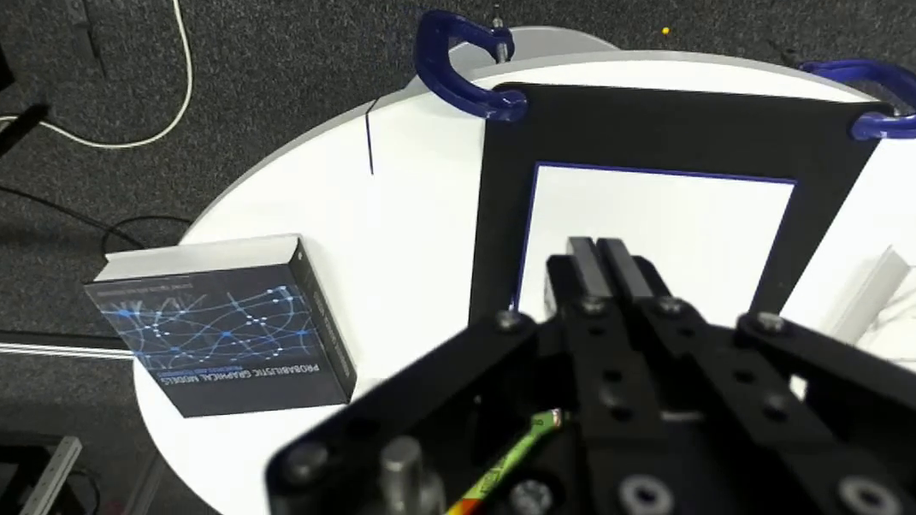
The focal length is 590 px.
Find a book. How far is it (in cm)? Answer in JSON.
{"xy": [214, 308], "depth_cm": 60.0}
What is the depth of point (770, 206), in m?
0.580
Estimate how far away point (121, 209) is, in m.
1.461
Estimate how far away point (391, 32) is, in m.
1.216
